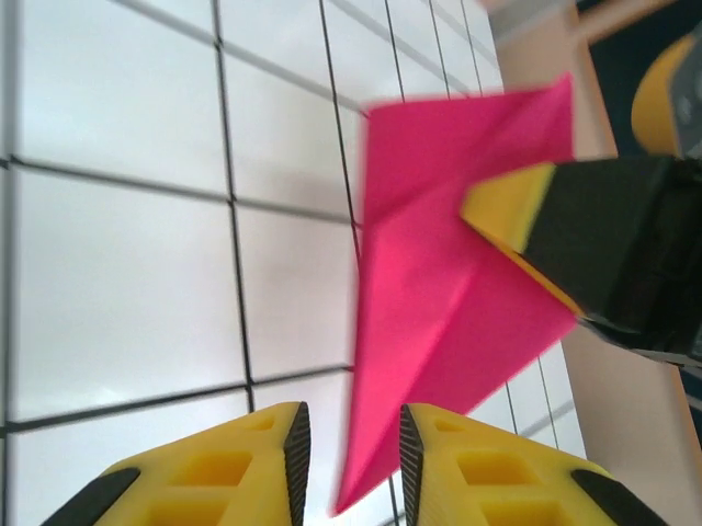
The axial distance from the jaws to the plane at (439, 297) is 9.0 cm.
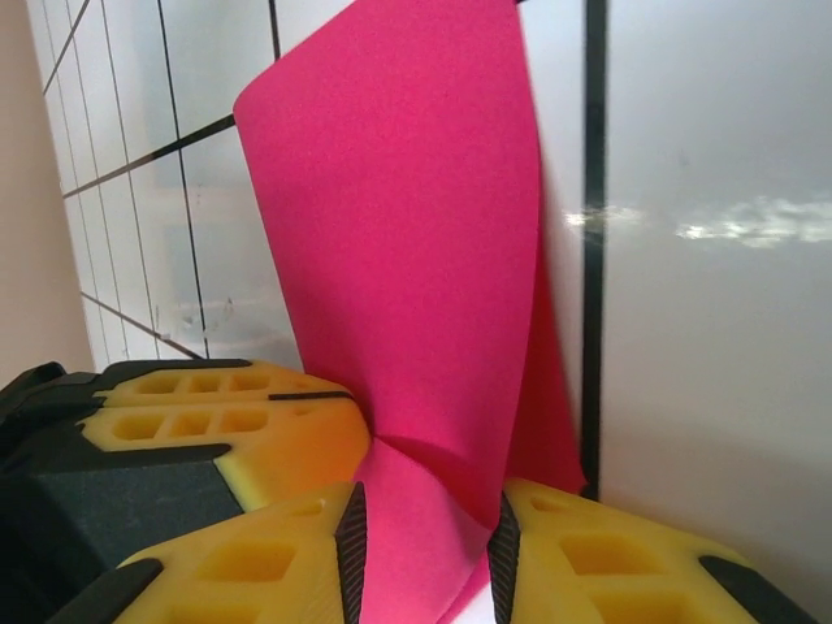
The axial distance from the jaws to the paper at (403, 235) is 4.1 cm.
